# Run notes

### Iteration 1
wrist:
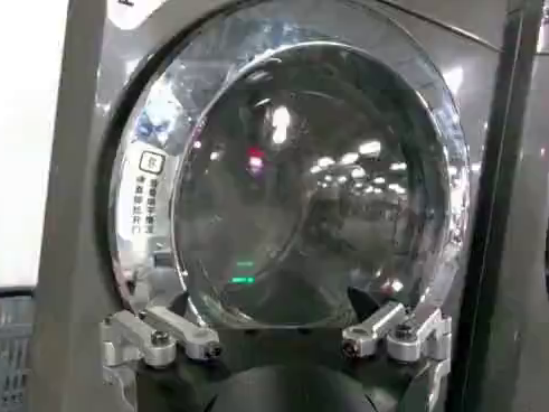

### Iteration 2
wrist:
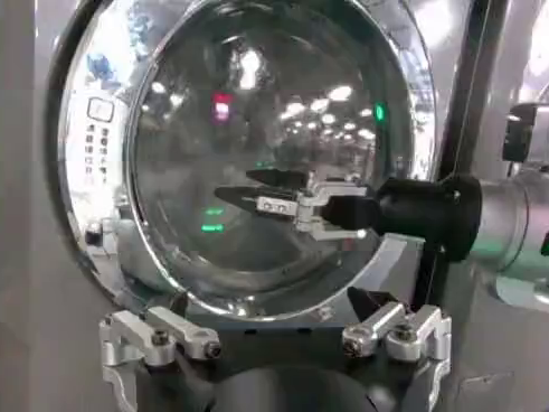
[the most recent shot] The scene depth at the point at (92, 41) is 37.5cm.
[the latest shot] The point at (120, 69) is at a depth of 38.7cm.

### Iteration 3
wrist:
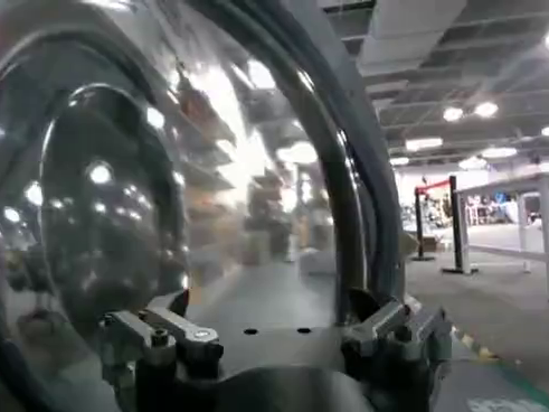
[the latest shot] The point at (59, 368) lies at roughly 40.4cm from the camera.
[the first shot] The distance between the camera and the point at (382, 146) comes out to 55.5cm.
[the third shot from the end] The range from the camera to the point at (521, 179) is 65.3cm.
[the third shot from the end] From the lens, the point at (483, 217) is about 68.6cm away.
